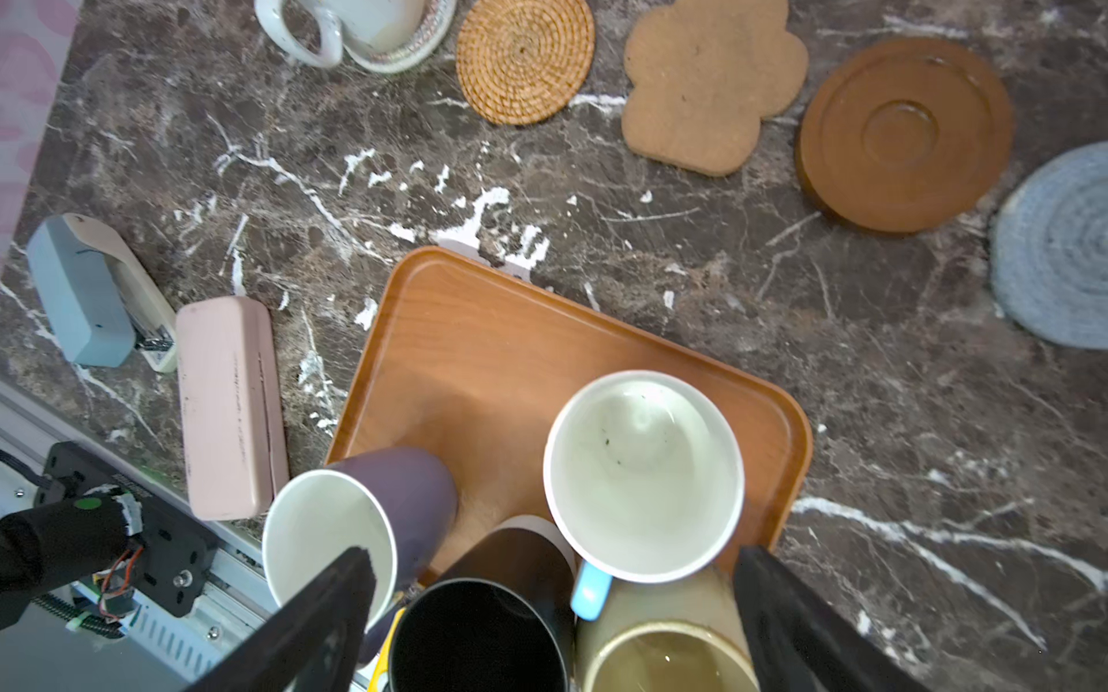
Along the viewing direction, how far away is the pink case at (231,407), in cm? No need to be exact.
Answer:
30 centimetres
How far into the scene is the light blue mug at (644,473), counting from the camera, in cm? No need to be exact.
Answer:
25 centimetres
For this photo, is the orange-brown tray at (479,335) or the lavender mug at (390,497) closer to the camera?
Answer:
The lavender mug
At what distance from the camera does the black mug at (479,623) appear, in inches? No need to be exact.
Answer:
9 inches
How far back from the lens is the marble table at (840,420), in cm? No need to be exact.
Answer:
24 centimetres
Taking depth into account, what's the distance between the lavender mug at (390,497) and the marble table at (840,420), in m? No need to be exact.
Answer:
0.28 metres
